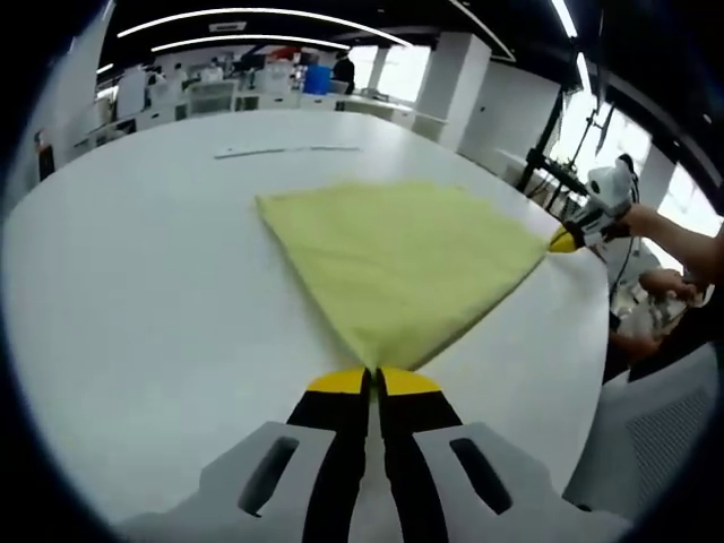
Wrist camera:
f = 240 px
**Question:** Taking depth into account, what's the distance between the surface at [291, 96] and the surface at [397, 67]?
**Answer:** It comes to 416 centimetres.

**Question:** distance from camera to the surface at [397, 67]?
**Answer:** Looks like 420 centimetres.

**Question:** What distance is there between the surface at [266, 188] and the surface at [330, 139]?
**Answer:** About 29 centimetres, straight-line.

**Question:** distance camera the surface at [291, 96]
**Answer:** About 175 centimetres from the camera.

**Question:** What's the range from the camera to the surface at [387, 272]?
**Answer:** Estimated at 19 centimetres.

